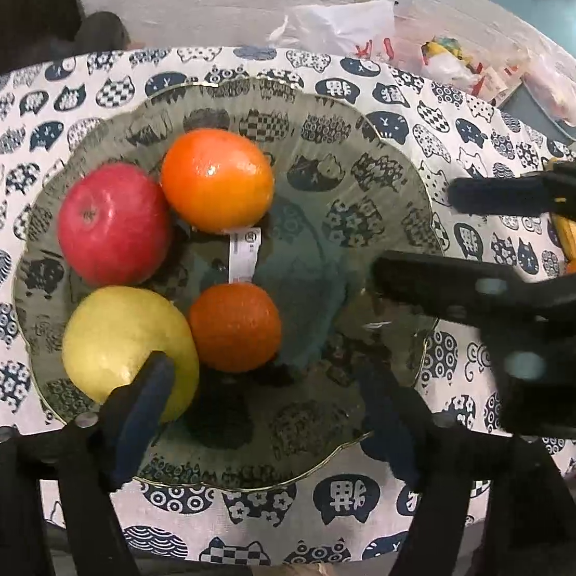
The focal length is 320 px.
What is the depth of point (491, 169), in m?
0.250
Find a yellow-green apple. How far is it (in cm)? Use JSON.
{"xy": [120, 342], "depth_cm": 11.8}
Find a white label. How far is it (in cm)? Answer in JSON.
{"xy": [245, 254], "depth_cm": 20.3}
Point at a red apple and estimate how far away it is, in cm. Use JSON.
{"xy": [114, 224], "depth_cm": 15.0}
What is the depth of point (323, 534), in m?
0.135
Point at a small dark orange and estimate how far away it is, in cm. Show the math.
Position in the image: (235, 327)
Edges: (222, 283), (250, 371)
Size in pixels = sqrt((250 - 222)**2 + (371 - 283)**2) = 92 px
Actual size ~ 4.5 cm
Distance = focal length * actual size / size in pixels = 320 * 4.5 / 92 = 15.7 cm
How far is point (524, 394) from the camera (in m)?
0.044
